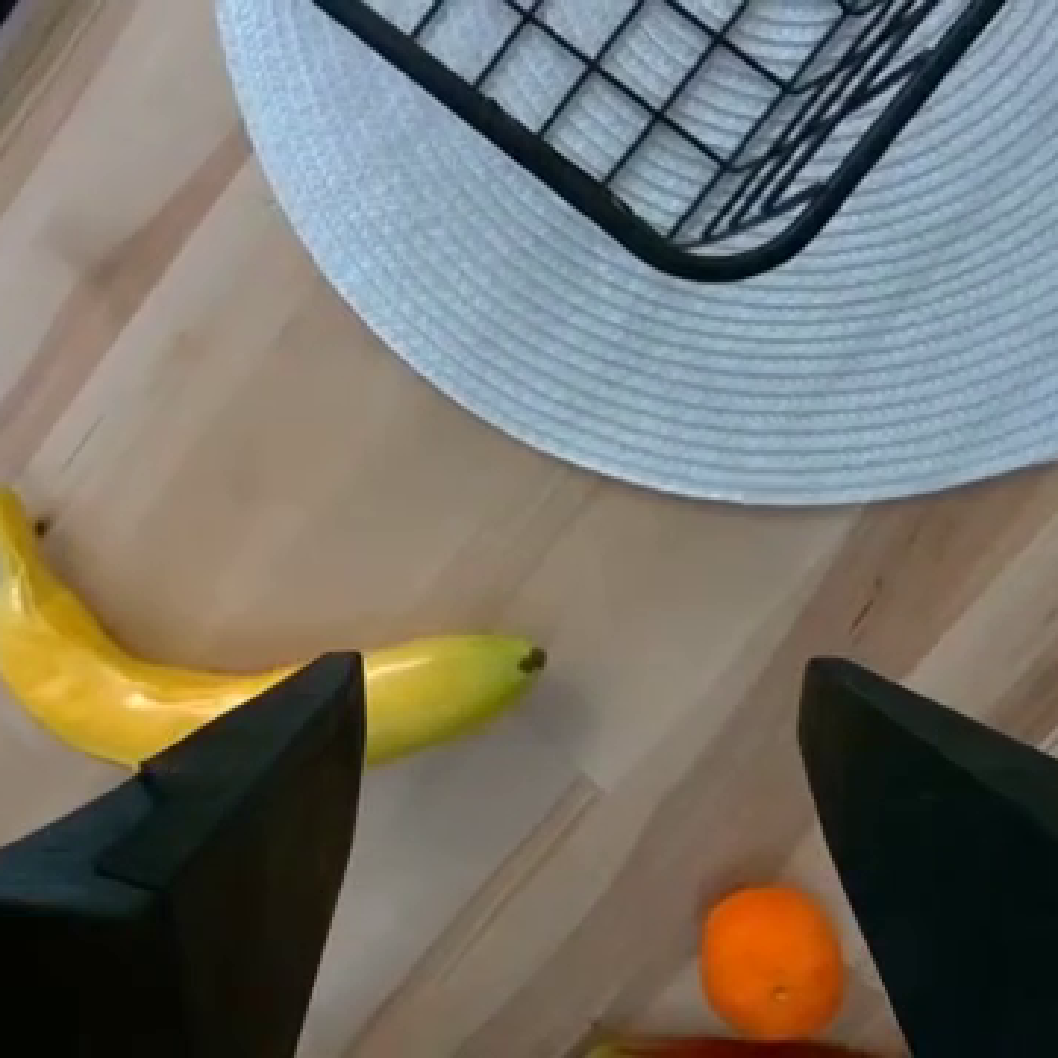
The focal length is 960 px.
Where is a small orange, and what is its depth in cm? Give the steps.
Pixel: (774, 971)
Endpoints: (700, 965), (841, 965)
Apparent span = 841 - 700 = 141 px
Physical span ≈ 4.2 cm
Depth = focal length * physical span / apparent span = 960 * 4.2 / 141 = 28.6 cm
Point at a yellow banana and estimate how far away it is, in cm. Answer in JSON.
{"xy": [119, 703], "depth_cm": 29.6}
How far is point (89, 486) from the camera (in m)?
0.325
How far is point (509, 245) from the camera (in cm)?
29.9
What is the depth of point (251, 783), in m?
0.072
